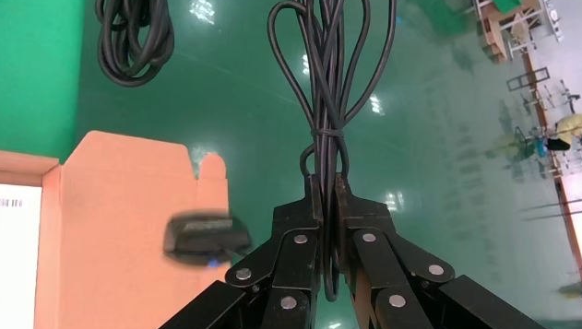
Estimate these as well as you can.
Relative to the camera, pixel (187, 214) sits at a depth of 582 mm.
The distance from the camera to pixel (157, 311) is 527 mm.
The real-world distance between pixel (59, 154) and pixel (121, 144) is approximately 73 mm.
The z-distance from the camera to pixel (6, 204) is 457 mm.
From pixel (6, 204) to pixel (157, 311) it is 219 mm.
